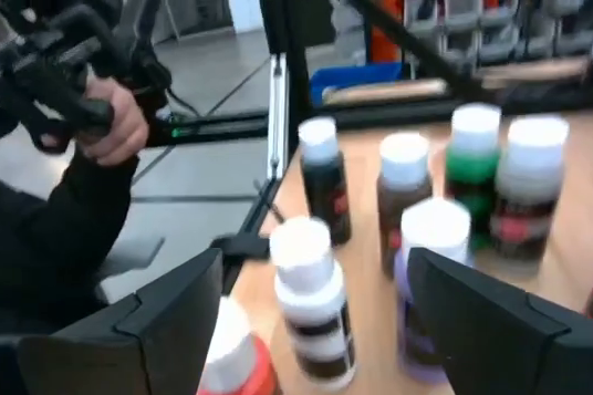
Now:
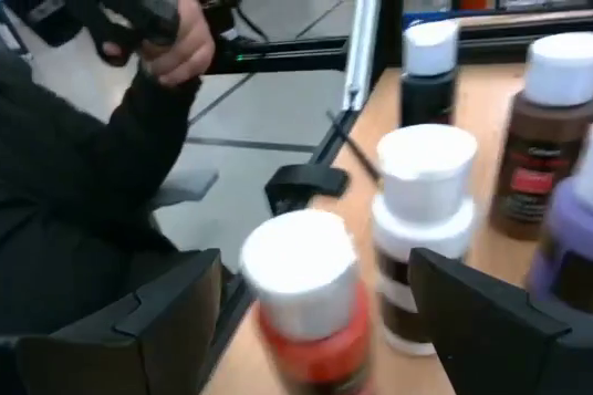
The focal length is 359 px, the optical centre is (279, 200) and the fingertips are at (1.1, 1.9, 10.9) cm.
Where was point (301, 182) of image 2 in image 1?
[233, 252]
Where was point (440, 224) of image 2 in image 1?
[318, 293]
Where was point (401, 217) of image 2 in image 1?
[290, 291]
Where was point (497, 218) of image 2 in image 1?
[385, 267]
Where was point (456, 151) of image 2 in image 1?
[319, 242]
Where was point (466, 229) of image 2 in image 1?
[339, 293]
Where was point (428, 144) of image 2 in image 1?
[301, 238]
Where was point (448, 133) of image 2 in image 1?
[314, 228]
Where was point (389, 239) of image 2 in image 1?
[286, 308]
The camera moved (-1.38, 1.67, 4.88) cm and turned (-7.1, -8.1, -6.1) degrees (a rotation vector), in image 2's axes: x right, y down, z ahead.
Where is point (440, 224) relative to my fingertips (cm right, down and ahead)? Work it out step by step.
Match in image 1: (318, 293)
Lens distortion: small
With the camera's turn undone = (318, 293) rotated by (7.1, 8.1, 6.1) degrees = (361, 255)
Parallax in x = 361 - 440 = -79 px
Pixels from centre = 361 - 279 = 82 px
Depth = (focal length * move right - pixels from centre * move ahead) / parallax = (359 * (-1.38) - 82 * 4.88) / (-79) = (-495.42 - 400.16) / (-79) = -895.58 / (-79) = 11.3 cm
Right of the camera = (x - centre x) * depth / focal length = (440 - 279) * 11.3 / 359 = 5.1 cm
Down from the camera = (y - centre y) * depth / focal length = (224 - 200) * 11.3 / 359 = 0.8 cm
From the fingertips = (right, down, depth) - fingertips = (5.1, 0.8, 11.3) - (1.1, 1.9, 10.9) = (4.0, -1.1, 0.4) cm
Between the fingers? maybe
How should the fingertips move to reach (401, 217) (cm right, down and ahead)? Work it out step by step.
Match in image 1: (290, 291)
Lens distortion: small
With the camera's turn undone = (290, 291) rotated by (7.1, 8.1, 6.1) degrees = (333, 249)
Parallax in x = 333 - 401 = -68 px
Pixels from centre = 333 - 279 = 54 px
Depth = (focal length * move right - pixels from centre * move ahead) / parallax = (359 * (-1.38) - 54 * 4.88) / (-68) = (-495.42 - 263.52) / (-68) = -758.94 / (-68) = 11.2 cm
Right of the camera = (x - centre x) * depth / focal length = (401 - 279) * 11.2 / 359 = 3.8 cm
Down from the camera = (y - centre y) * depth / focal length = (217 - 200) * 11.2 / 359 = 0.5 cm
From the fingertips = (right, down, depth) - fingertips = (3.8, 0.5, 11.2) - (1.1, 1.9, 10.9) = (2.7, -1.4, 0.3) cm
Between the fingers? maybe
